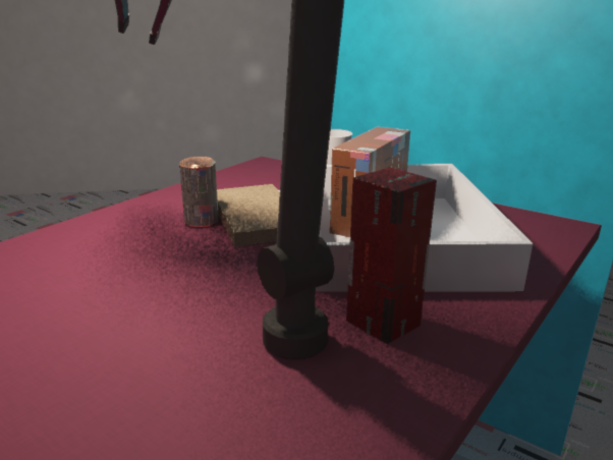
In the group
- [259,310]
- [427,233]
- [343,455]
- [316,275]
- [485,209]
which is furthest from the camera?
[485,209]

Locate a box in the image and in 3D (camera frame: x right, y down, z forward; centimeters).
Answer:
(389, 251), at (9.4, 2.5, 62.5)

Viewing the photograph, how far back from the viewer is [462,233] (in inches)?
38.76

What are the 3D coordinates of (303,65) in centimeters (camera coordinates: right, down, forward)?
(-0.3, -15.0, 49.9)

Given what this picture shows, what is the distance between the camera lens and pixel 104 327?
0.692 m

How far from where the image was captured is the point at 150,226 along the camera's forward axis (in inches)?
39.84

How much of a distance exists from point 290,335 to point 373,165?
392 millimetres

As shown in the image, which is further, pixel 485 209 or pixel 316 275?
pixel 485 209

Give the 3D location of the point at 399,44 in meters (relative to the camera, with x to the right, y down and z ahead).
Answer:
(0.237, -0.475, 1.416)

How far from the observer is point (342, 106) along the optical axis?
5.157 feet

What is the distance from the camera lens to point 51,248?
91.5 centimetres

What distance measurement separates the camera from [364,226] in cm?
64.6

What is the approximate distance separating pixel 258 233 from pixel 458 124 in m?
0.705

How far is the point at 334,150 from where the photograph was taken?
0.919 meters

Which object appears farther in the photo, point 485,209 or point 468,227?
point 468,227

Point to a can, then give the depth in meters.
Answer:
(199,191), 0.975 meters

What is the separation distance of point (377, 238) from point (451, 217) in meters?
0.467

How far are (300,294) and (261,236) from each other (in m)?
0.333

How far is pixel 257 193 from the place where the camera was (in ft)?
3.628
